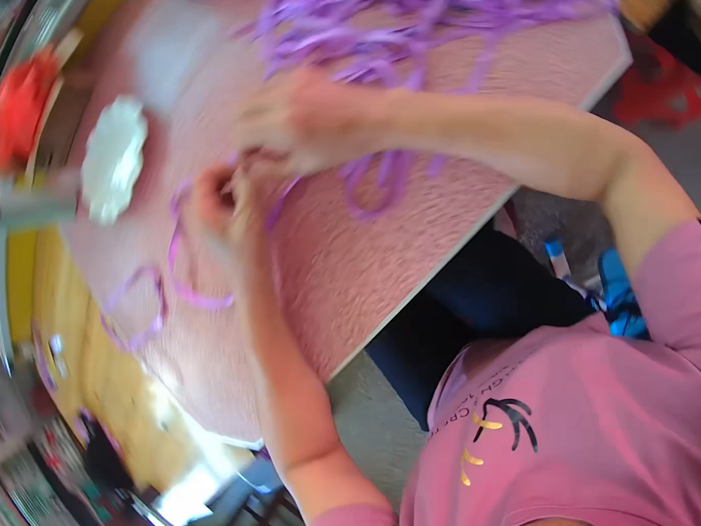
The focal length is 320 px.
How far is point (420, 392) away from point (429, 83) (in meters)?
0.45

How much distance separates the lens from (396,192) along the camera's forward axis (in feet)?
0.96

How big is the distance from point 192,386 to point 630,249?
1.788 feet

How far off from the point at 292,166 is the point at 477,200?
0.17 metres

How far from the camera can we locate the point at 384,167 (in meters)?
0.29

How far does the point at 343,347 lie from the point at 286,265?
10.6 centimetres

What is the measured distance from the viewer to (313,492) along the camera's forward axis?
277 millimetres

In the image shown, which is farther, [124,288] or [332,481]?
[124,288]

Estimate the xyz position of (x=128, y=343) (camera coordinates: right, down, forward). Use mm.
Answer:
(-382, 126, 428)

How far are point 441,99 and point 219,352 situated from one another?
375mm

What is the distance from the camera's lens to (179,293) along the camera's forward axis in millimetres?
379

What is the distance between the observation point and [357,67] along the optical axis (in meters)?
0.27

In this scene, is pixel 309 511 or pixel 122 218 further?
pixel 122 218

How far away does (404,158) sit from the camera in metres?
0.28

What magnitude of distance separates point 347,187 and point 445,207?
0.311 feet

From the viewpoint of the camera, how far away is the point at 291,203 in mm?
320

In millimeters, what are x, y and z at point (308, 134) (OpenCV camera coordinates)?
(-32, -94, 217)

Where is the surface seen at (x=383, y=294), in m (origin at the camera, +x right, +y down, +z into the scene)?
(0.033, 0.031, 0.308)

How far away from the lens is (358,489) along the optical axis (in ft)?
0.91

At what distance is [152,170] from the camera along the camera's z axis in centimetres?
35.9
